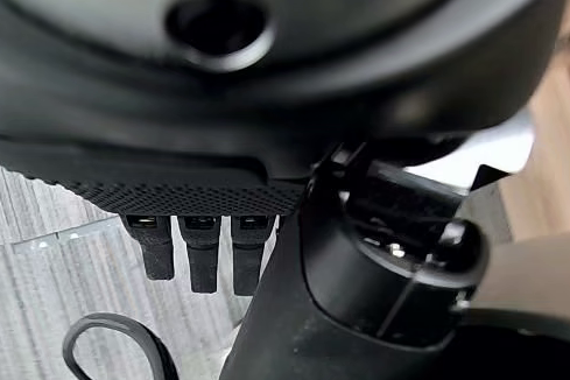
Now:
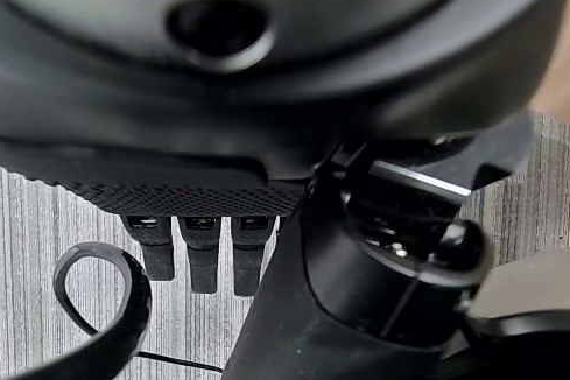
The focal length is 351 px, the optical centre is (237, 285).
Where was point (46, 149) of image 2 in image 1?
on the gripper
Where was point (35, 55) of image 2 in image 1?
on the gripper
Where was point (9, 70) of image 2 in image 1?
on the gripper
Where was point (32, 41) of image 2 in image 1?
on the gripper
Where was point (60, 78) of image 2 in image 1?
on the gripper
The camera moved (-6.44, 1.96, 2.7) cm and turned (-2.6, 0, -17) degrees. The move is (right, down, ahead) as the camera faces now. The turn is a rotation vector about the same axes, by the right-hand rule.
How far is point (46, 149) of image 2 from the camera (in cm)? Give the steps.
In image 1: it moves with the camera, so can't triangulate
Depth by eye ~ 5.5 cm
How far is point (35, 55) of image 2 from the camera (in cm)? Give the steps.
In image 1: it moves with the camera, so can't triangulate
Depth by eye ~ 4.3 cm
